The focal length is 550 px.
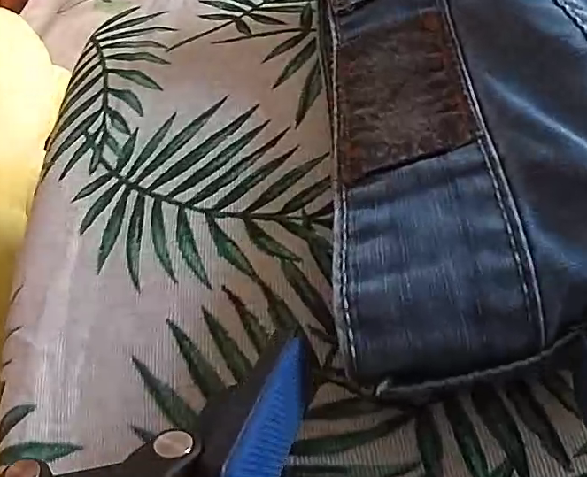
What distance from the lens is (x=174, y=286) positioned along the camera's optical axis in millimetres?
157

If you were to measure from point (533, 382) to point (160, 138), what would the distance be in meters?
0.147

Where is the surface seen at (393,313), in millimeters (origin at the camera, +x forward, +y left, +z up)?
(108, -20, -15)

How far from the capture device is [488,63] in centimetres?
13.8

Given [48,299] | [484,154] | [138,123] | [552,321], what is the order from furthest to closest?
[138,123] > [48,299] > [484,154] > [552,321]

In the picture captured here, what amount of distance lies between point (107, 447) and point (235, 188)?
3.42 inches

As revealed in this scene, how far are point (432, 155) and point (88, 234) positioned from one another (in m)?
0.114

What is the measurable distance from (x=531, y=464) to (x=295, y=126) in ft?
0.419

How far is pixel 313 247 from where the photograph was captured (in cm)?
15.5

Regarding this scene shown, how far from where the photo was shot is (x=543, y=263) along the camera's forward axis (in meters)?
0.100

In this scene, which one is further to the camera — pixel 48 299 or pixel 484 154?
pixel 48 299

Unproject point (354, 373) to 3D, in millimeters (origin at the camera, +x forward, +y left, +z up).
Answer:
(109, -12, -27)

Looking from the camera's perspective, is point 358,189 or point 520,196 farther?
point 358,189

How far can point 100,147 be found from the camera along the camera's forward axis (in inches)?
7.76

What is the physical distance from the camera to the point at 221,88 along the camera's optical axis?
0.667ft

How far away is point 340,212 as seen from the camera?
0.130 m

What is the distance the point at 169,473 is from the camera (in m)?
0.076

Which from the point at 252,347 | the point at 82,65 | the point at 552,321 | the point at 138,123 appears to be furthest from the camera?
the point at 82,65

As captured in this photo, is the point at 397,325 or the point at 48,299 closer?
the point at 397,325

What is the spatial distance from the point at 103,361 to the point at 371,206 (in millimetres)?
87

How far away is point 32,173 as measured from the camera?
0.423 meters

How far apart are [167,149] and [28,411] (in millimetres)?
99

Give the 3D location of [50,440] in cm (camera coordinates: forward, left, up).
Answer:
(13.6, 7.1, -5.5)
